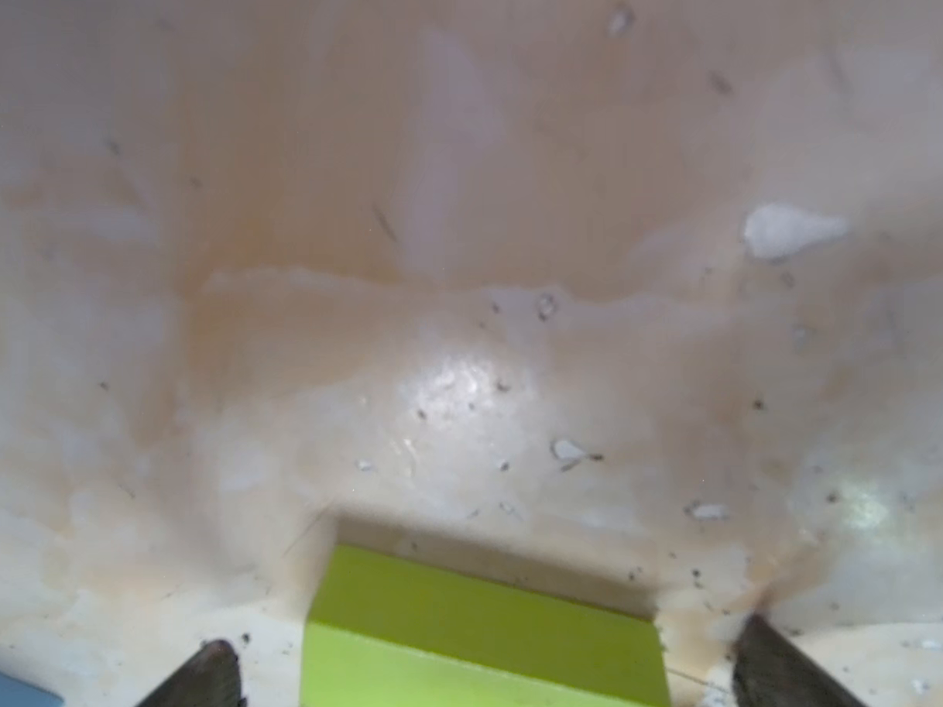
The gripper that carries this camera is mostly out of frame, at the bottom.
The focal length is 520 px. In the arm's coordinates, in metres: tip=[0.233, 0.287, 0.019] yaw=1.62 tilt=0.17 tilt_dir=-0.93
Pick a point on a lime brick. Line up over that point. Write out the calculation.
Lime brick: pixel (480, 668)
Spot straight below the gripper: (494, 667)
Gap right in the picture: about 0.000 m
Gap up in the picture: about 0.012 m
Picture right, in the arm's axes = (cos(yaw), sin(yaw)) = (cos(1.62), sin(1.62)) = (-0.049, 0.999)
Picture up, in the arm's axes = (-sin(yaw), cos(yaw)) = (-0.999, -0.049)
Move = gap right * picture right + gap up * picture up = 0.000 * (-0.049, 0.999) + 0.012 * (-0.999, -0.049) = (-0.012, -0.001) m
Target = tip + move = (0.233, 0.287) + (-0.012, -0.001) = (0.221, 0.286) m
Distance to move = sqrt((-0.012)^2 + (-0.001)^2) = 0.012 m
Lined up before the move (within 0.02 m)? 0.012 < 0.02, so yes
